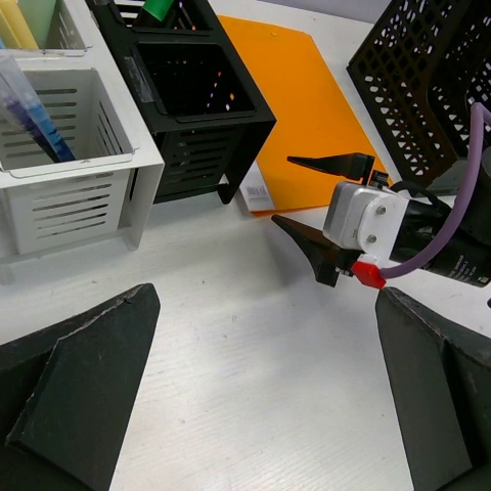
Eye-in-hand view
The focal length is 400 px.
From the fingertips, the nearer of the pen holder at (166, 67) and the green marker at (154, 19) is the pen holder.
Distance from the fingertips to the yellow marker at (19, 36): 27.5 cm.
